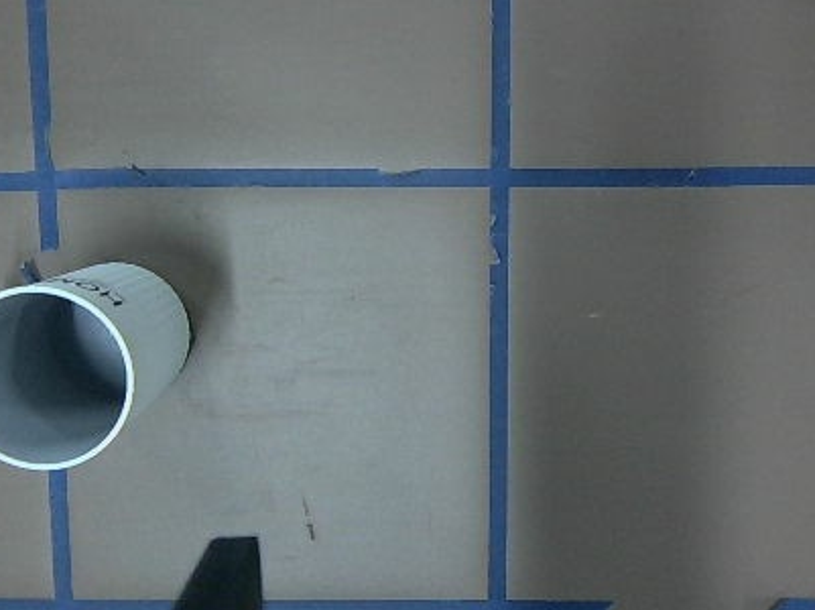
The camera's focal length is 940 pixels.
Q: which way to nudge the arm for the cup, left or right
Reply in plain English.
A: In this image, the cup sits on the gripper's left.
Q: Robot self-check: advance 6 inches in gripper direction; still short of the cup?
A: Yes
